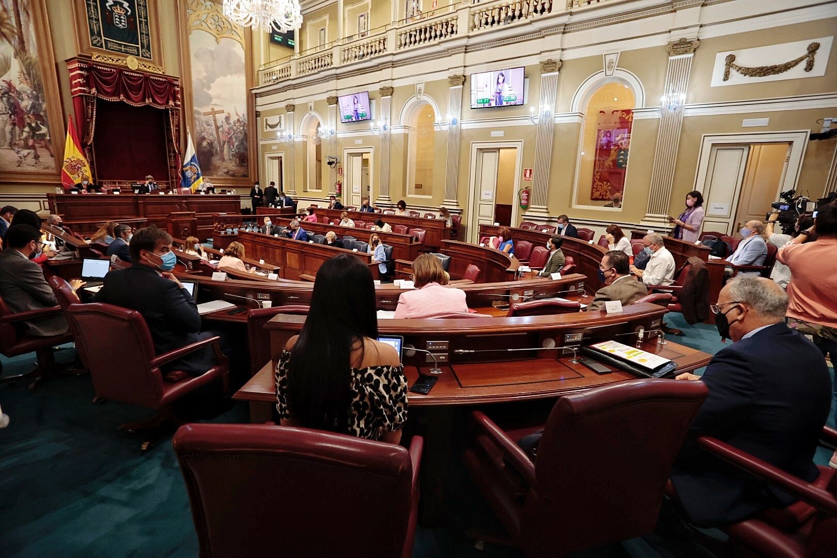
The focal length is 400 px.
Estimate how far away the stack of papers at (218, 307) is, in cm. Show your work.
Opposite edges: (198, 312), (233, 304)
True size across the view ≈ 28.7 cm
Size in the image = √((233 − 198)² + (312 − 304)²) = 36 px
Depth = focal length × true size / size in the image = 400 × 28.7 / 36 = 318.9 cm
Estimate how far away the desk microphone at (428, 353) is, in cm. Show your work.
Opposite edges: (409, 345), (442, 372)
True size across the view ≈ 22.5 cm
Size in the image = √((442 − 409)² + (372 − 345)²) = 43 px
Depth = focal length × true size / size in the image = 400 × 22.5 / 43 = 209.3 cm
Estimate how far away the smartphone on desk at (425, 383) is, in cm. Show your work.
Opposite edges: (410, 391), (437, 378)
True size across the view ≈ 14.6 cm
Size in the image = √((437 − 410)² + (391 − 378)²) = 30 px
Depth = focal length × true size / size in the image = 400 × 14.6 / 30 = 194.7 cm
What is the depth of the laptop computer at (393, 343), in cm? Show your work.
Opposite edges: (378, 337), (401, 358)
True size across the view ≈ 16.3 cm
Size in the image = √((401 − 378)² + (358 − 337)²) = 31 px
Depth = focal length × true size / size in the image = 400 × 16.3 / 31 = 210.3 cm
